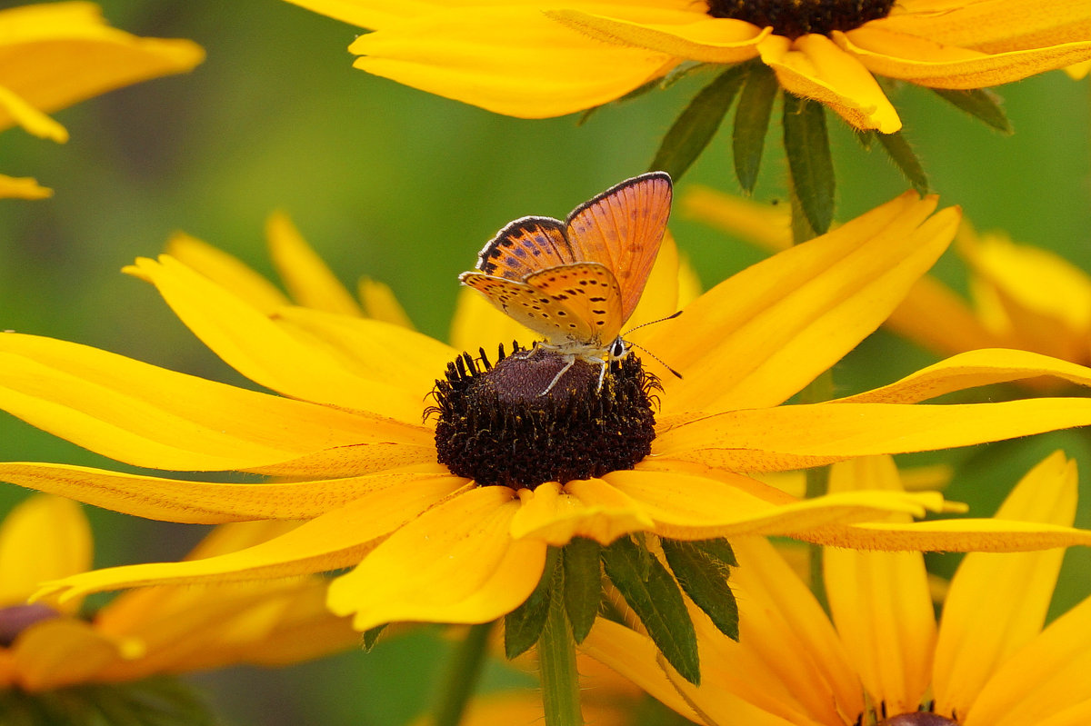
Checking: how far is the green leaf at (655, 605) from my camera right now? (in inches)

7.2

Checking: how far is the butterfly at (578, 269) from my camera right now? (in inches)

7.5

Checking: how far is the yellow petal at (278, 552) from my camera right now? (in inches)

7.0

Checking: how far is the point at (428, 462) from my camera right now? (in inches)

8.0

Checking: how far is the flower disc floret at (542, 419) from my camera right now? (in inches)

7.8

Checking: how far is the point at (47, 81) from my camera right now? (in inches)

9.9

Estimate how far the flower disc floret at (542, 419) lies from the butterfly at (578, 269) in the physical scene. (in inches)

0.6

